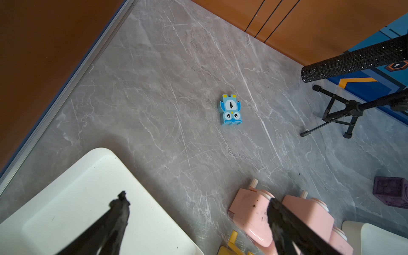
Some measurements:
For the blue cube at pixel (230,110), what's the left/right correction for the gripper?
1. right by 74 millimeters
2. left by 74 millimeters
1.

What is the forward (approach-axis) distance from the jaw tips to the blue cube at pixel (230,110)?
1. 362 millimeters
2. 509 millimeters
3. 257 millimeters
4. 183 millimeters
3.

